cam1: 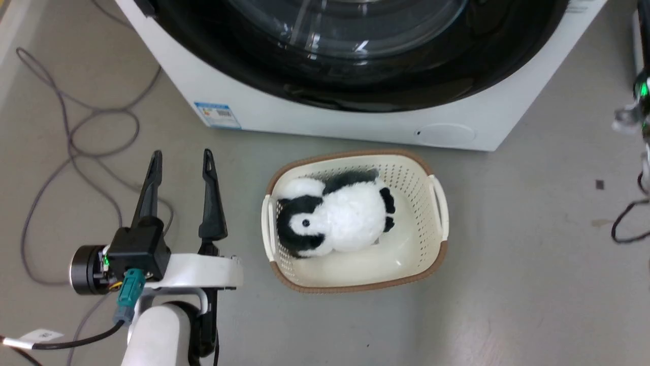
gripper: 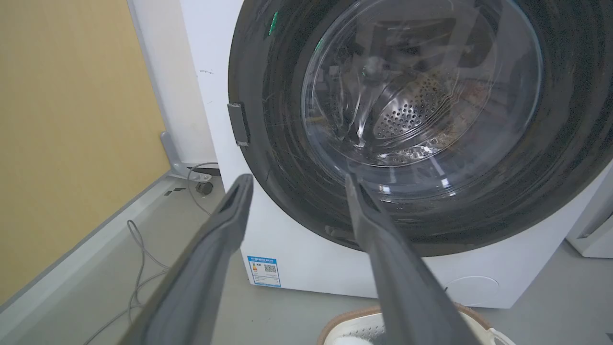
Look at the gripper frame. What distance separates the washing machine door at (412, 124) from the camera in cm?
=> approximately 36.5 cm
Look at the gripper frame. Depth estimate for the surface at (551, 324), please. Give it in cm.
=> approximately 47.1 cm
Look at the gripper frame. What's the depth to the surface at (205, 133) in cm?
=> approximately 98.8 cm
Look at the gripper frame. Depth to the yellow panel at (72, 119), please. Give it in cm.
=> approximately 63.9 cm
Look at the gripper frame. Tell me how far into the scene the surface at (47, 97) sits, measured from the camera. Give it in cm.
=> approximately 57.1 cm
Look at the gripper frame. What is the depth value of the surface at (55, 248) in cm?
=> approximately 62.7 cm
